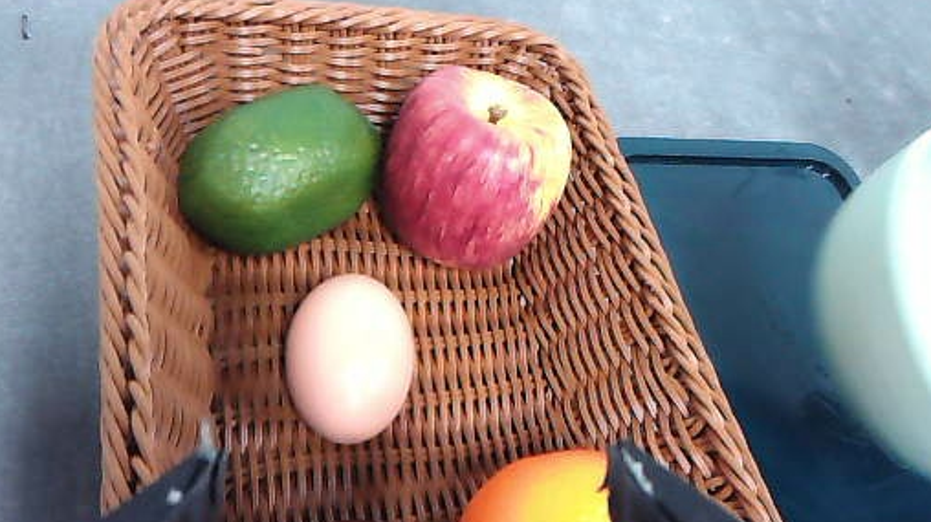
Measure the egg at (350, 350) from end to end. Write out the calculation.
Real size ≈ 5.7 cm
Endpoints: (350, 275), (350, 442)
Size in the image = 442 - 275 = 167 px
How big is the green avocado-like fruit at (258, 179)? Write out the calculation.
Real size ≈ 7.3 cm
Endpoints: (188, 215), (368, 125)
Size in the image = √((368 - 188)² + (215 - 125)²) = 201 px
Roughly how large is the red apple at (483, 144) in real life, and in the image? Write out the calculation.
Real size ≈ 7.4 cm
Endpoints: (438, 259), (509, 82)
Size in the image = √((509 - 438)² + (259 - 82)²) = 191 px
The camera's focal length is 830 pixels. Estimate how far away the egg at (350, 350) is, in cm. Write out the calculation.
Distance from the camera = focal length × real size / size in the image = 830 × 5.7 / 167 = 28.3 cm
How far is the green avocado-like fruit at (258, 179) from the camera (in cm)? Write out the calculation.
Distance from the camera = focal length × real size / size in the image = 830 × 7.3 / 201 = 30.1 cm
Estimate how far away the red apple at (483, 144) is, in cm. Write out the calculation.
Distance from the camera = focal length × real size / size in the image = 830 × 7.4 / 191 = 32.2 cm
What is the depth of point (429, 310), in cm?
33.6
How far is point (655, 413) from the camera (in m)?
0.294
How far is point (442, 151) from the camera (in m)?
0.297
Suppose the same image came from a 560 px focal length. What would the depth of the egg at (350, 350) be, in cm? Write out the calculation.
Distance from the camera = focal length × real size / size in the image = 560 × 5.7 / 167 = 19.1 cm
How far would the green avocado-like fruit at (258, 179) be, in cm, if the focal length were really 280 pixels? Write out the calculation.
Distance from the camera = focal length × real size / size in the image = 280 × 7.3 / 201 = 10.2 cm
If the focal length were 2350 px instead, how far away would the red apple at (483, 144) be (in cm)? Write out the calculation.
Distance from the camera = focal length × real size / size in the image = 2350 × 7.4 / 191 = 91.0 cm
